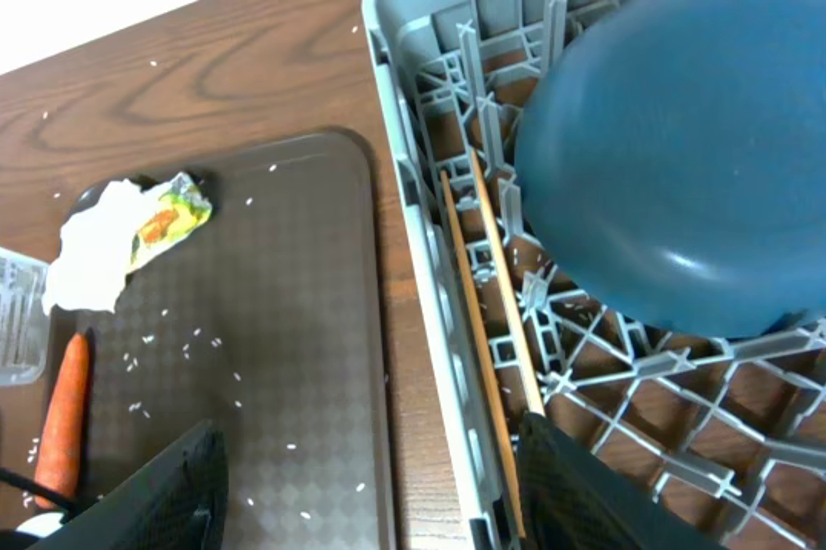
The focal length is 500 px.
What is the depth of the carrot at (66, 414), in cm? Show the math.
Actual size ≈ 12.3 cm
Edge pixels: (54, 490), (80, 334)
Apparent size = √((80 − 54)² + (490 − 334)²) = 158 px
Depth = focal length × actual size / apparent size = 500 × 12.3 / 158 = 38.9 cm
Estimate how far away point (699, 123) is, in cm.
23.1
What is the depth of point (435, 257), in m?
0.28
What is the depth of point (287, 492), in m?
0.35
